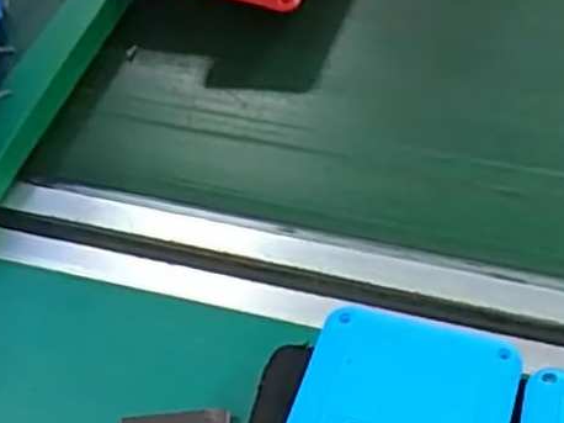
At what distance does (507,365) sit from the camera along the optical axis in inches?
9.46

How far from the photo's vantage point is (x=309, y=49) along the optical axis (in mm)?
429

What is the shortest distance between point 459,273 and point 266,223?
88 millimetres

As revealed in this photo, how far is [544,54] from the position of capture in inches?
16.13

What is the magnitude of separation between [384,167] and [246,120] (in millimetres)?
72

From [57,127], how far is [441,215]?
0.187 meters

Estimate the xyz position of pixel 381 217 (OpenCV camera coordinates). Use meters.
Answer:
(0.043, 0.003, 0.357)

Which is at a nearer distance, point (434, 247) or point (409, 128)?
point (434, 247)

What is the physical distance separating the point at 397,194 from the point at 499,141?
57mm

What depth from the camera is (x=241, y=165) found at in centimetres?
38.8

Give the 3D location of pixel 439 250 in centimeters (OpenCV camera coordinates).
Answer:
(6.5, 1.6, 34.1)

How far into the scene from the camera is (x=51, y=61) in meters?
0.413

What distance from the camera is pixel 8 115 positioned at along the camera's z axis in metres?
0.391

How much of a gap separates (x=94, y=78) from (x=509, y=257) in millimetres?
222

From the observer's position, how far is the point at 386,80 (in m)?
0.412

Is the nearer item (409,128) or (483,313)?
(483,313)

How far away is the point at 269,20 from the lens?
17.36 inches

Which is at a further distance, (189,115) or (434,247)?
(189,115)

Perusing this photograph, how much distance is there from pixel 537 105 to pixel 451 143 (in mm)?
49

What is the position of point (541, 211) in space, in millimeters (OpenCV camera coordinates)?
(110, 0, 348)

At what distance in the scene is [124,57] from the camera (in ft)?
1.437
